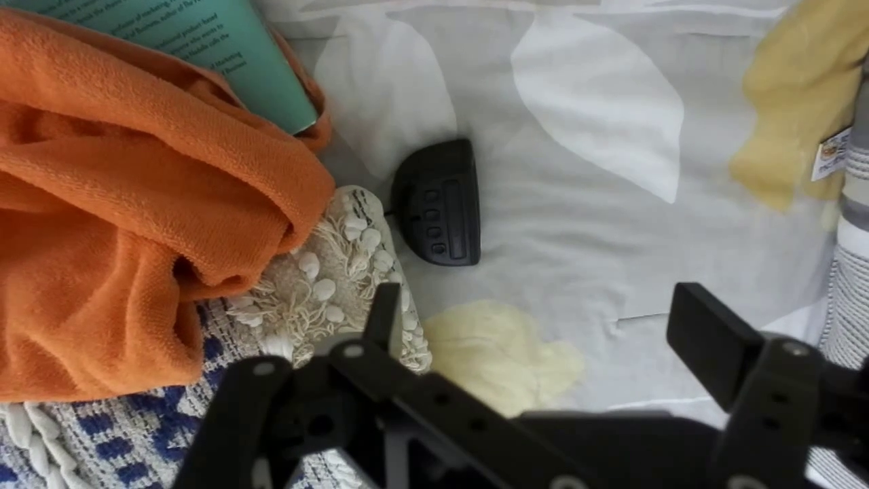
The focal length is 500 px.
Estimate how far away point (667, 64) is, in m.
0.367
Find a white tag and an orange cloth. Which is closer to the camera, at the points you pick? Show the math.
White tag: pixel (831, 151), depth ≈ 43.0 cm
Orange cloth: pixel (161, 189), depth ≈ 26.0 cm
Compare the depths: 26.0 < 43.0
Closer to the camera: orange cloth
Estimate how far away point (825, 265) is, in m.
0.501
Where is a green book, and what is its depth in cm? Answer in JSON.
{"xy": [206, 31], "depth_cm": 28.3}
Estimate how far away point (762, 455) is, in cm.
7.5
